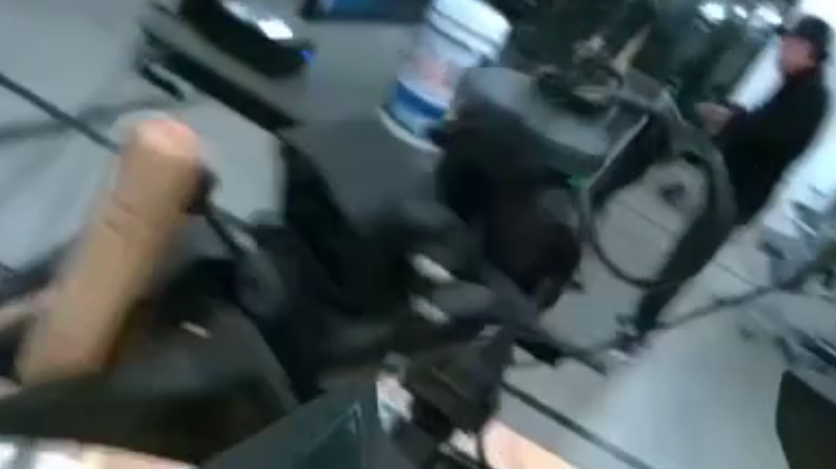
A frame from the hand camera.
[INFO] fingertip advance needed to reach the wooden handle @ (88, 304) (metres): 0.094
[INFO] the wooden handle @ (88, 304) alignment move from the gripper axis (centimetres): left 13.4; down 2.3
